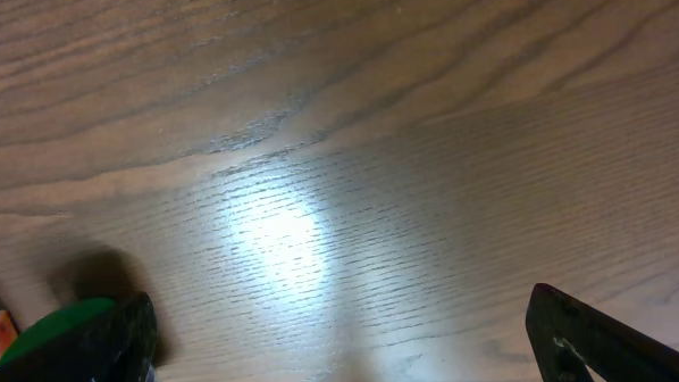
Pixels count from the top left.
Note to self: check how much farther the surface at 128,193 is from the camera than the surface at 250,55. The surface at 128,193 is farther from the camera than the surface at 250,55 by 0.032 m.
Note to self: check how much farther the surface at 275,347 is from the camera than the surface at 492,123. The surface at 275,347 is farther from the camera than the surface at 492,123 by 0.071 m.
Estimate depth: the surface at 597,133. The depth of the surface at 597,133 is 0.209 m.
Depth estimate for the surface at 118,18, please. Seen from the camera, the surface at 118,18 lies at a depth of 0.173 m.
